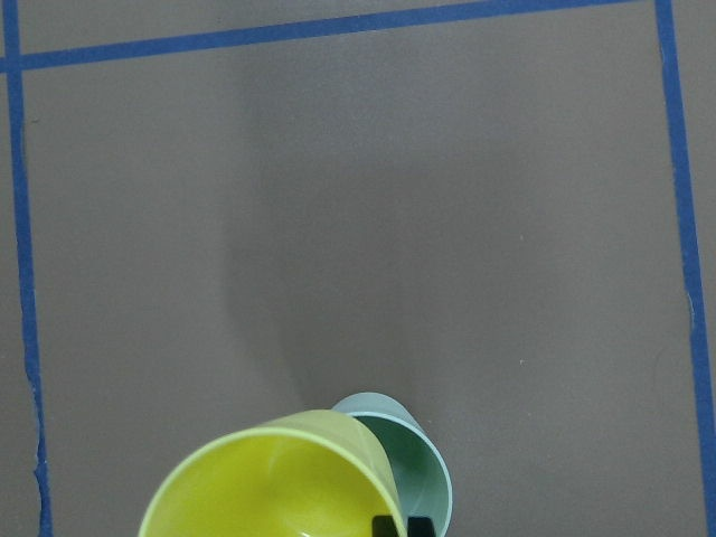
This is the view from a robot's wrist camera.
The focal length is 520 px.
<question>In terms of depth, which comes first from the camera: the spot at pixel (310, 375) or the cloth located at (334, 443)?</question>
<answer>The camera can't see the cloth from here.</answer>
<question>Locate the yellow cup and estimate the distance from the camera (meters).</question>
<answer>(264, 486), 0.201 m</answer>
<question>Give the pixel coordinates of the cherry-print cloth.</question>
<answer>This photo doesn't show any cherry-print cloth.</answer>
